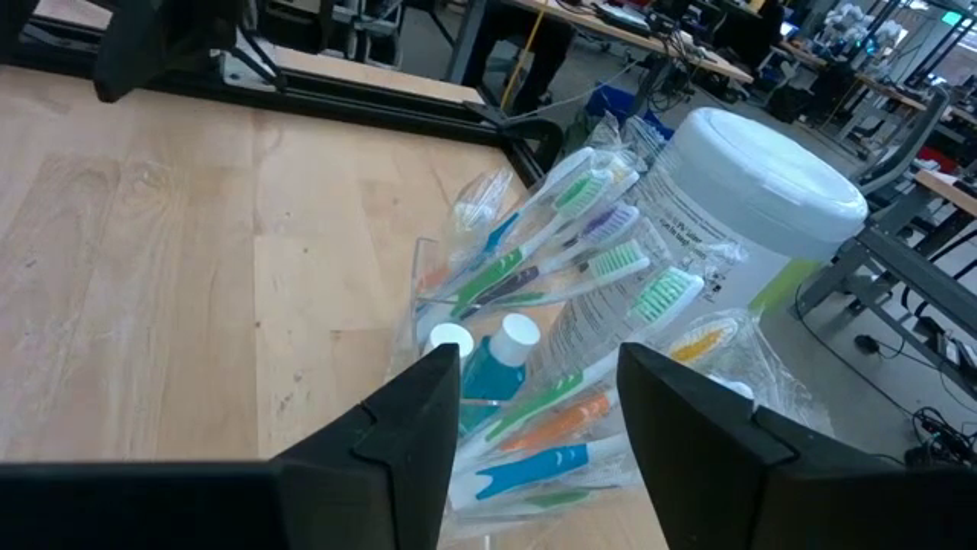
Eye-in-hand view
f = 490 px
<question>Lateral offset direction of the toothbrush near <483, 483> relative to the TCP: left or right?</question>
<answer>left</answer>
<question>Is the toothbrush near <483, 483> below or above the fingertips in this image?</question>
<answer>below</answer>
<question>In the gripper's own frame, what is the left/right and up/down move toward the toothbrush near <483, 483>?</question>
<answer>left 14 mm; down 99 mm</answer>
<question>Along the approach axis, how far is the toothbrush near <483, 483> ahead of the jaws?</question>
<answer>69 mm</answer>
